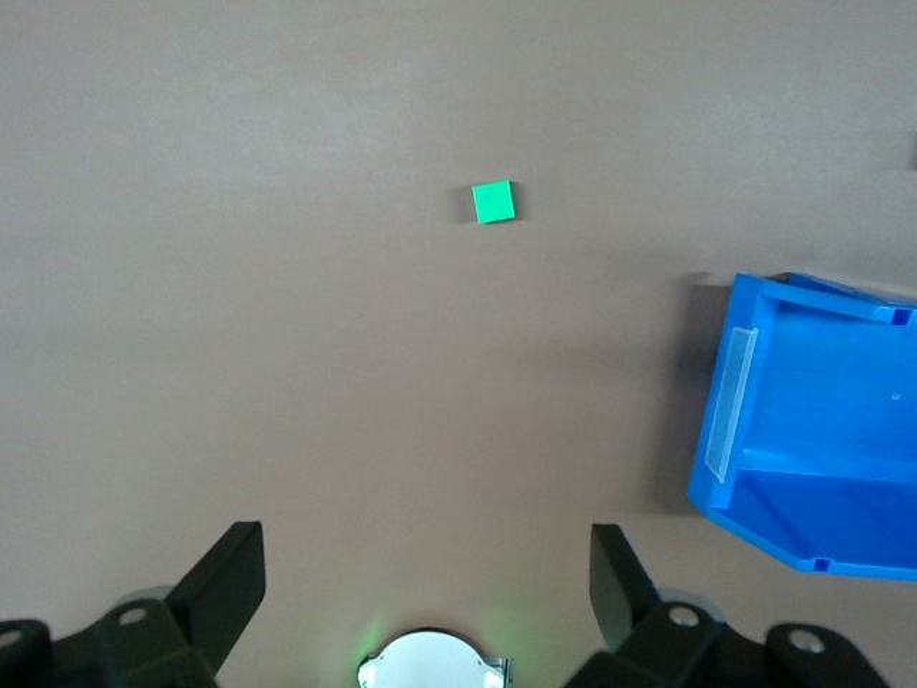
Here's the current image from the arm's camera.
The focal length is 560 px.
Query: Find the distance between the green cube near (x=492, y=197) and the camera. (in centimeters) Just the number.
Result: 51.1
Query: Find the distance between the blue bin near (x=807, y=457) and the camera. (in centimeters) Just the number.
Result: 56.8
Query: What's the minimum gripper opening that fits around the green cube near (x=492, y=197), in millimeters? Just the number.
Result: 35
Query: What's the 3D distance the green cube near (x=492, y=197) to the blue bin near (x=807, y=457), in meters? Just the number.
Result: 0.418
